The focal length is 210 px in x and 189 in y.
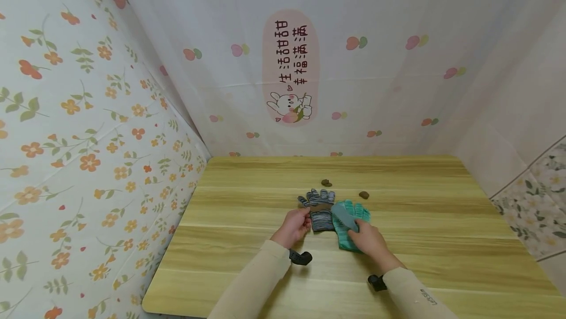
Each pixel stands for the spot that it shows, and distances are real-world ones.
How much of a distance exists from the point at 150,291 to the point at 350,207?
622 millimetres

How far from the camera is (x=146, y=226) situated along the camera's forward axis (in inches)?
22.70

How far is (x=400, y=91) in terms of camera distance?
626 millimetres

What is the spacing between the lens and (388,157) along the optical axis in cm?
83.4

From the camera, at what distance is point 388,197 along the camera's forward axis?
0.701 meters

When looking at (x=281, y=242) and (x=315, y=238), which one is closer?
(x=281, y=242)

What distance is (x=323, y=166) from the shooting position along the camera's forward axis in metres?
0.823

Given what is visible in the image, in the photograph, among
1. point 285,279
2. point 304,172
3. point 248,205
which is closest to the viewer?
point 285,279

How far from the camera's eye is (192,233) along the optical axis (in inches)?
25.99

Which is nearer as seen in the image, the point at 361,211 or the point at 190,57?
the point at 190,57

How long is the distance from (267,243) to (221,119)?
19.33 inches

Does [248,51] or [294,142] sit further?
[294,142]

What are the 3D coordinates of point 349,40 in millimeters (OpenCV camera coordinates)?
(175, -330, 519)

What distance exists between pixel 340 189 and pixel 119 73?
2.377ft

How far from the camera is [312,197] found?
704 millimetres

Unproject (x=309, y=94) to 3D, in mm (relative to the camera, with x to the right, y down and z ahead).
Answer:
(93, -226, 648)

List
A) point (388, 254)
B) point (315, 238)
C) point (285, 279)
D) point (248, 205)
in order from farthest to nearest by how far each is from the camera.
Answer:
point (248, 205), point (315, 238), point (285, 279), point (388, 254)

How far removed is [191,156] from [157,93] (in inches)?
10.21

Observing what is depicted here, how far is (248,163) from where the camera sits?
87.1cm

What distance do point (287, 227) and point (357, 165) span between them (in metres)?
0.435

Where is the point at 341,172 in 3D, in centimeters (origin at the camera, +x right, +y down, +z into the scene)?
(23.7, 5.1, 79.7)

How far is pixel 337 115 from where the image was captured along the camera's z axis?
70.3 centimetres

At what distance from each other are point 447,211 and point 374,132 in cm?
35.4
